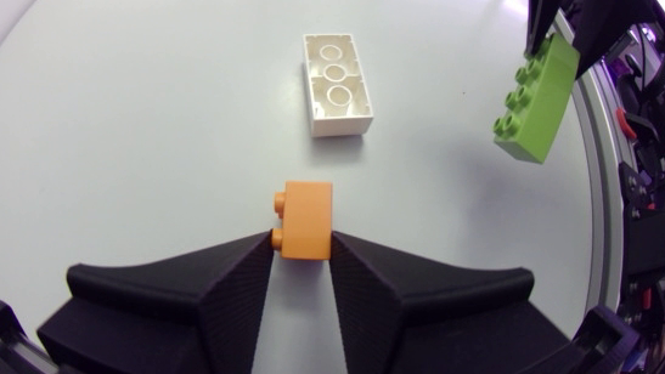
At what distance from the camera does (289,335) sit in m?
0.12

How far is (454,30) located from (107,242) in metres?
0.31

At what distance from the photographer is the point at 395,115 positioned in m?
0.17

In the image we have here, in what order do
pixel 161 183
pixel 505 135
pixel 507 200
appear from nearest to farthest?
pixel 505 135, pixel 161 183, pixel 507 200

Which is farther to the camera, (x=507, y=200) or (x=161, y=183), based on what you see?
(x=507, y=200)

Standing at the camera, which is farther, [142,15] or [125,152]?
[142,15]

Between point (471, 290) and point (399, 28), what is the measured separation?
21.0 cm

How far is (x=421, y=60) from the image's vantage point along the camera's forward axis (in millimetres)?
184

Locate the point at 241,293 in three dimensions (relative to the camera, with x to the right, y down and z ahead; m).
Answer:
(-0.024, 0.030, 0.069)

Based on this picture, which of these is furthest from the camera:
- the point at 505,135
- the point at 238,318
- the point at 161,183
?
the point at 161,183

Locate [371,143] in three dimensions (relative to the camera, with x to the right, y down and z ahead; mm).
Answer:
(23, -25, 158)

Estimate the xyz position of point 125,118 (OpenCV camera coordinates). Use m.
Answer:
(-0.137, -0.044, 0.143)

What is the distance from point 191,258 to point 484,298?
70mm

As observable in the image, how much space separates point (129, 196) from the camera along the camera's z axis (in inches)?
5.12

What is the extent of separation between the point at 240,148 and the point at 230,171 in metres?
0.01

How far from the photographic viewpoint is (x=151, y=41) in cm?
16.3

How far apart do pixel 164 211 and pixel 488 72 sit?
257 millimetres

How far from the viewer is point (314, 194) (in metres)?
0.12

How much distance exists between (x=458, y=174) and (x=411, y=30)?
4.83 inches

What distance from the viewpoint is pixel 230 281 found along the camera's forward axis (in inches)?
2.38

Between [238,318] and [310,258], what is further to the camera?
[310,258]

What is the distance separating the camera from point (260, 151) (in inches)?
5.85

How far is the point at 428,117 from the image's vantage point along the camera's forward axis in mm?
169
